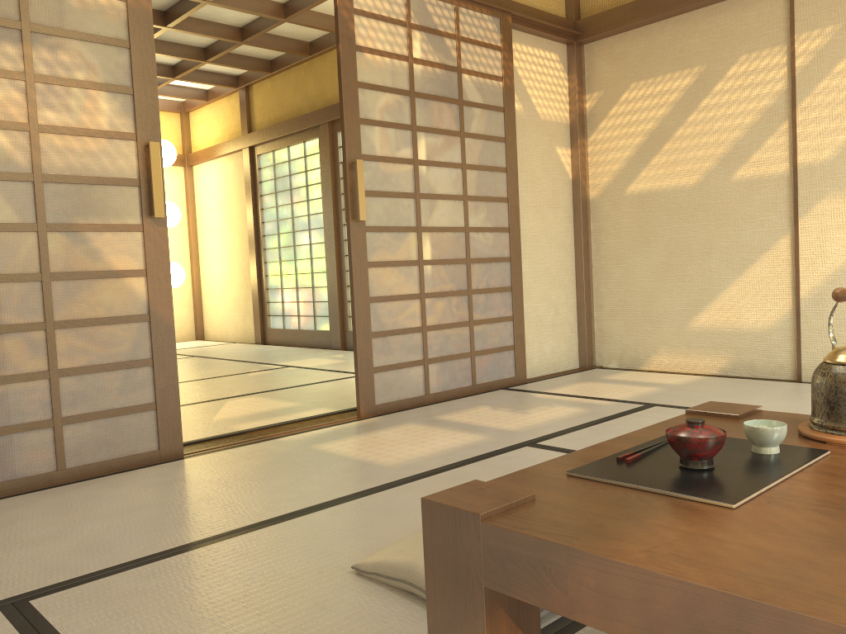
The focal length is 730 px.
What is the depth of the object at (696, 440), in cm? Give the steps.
Opposite edges: (666, 437), (726, 437)
True size ≈ 10.4 cm
Size in the image = 726 − 666 = 60 px
Distance from the camera = focal length × true size ÷ size in the image = 730 × 10.4 ÷ 60 = 126.5 cm
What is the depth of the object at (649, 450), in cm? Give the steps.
Opposite edges: (625, 461), (667, 443)
True size ≈ 8.8 cm
Size in the image = √((667 − 625)² + (461 − 443)²) = 46 px
Distance from the camera = focal length × true size ÷ size in the image = 730 × 8.8 ÷ 46 = 139.7 cm
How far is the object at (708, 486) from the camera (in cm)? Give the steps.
Opposite edges: (568, 473), (829, 452)
True size ≈ 47.2 cm
Size in the image = √((829 − 568)² + (473 − 452)²) = 262 px
Distance from the camera = focal length × true size ÷ size in the image = 730 × 47.2 ÷ 262 = 131.5 cm
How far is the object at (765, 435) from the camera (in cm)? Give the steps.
Opposite edges: (744, 431), (787, 431)
True size ≈ 8.0 cm
Size in the image = 787 − 744 = 43 px
Distance from the camera = focal length × true size ÷ size in the image = 730 × 8.0 ÷ 43 = 135.8 cm
